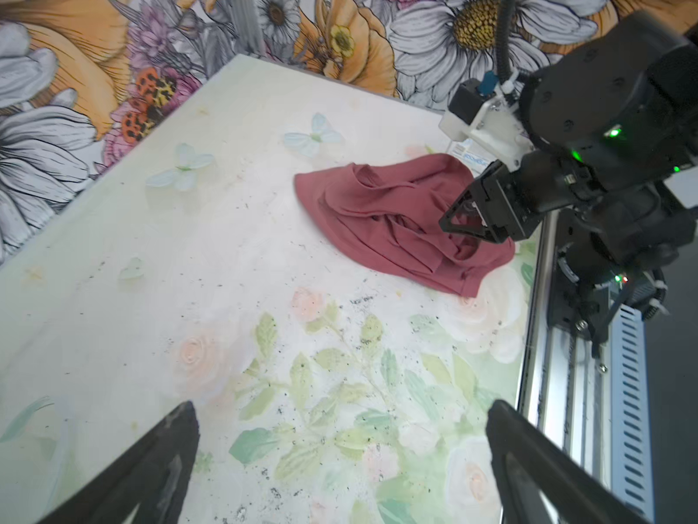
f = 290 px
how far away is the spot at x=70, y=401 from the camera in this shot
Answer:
Approximately 13.5 in
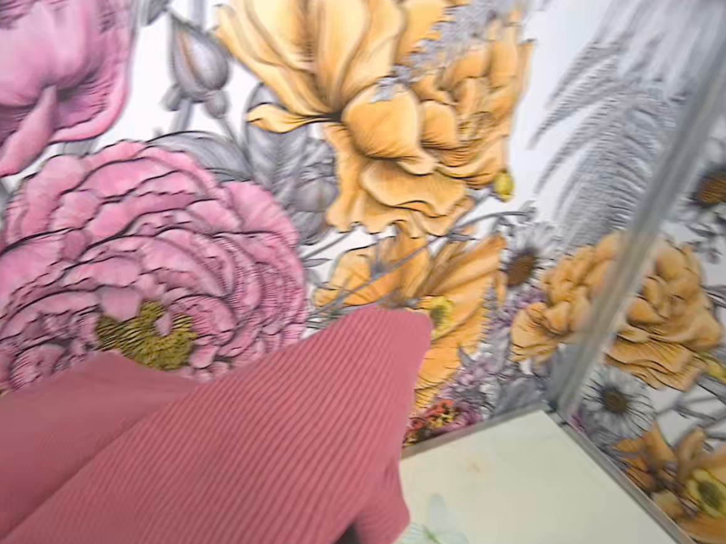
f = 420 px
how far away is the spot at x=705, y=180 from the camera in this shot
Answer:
Approximately 25.3 in
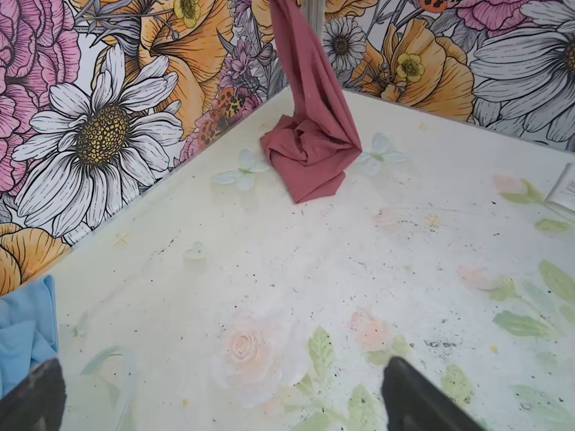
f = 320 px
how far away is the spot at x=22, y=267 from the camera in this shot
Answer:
Approximately 18.3 in
